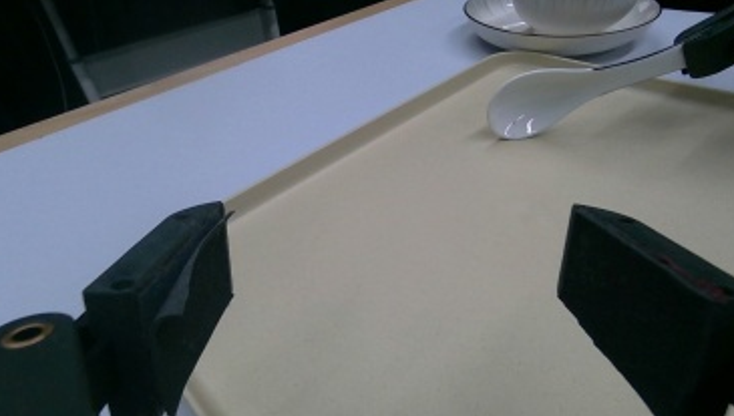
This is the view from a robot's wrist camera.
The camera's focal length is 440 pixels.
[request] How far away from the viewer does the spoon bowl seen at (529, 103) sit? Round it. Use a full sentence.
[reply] The camera depth at the spoon bowl seen at (529, 103) is 0.30 metres.
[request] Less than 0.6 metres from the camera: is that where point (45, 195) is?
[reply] yes
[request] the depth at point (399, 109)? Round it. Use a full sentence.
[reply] The camera sees point (399, 109) at a depth of 0.33 metres.
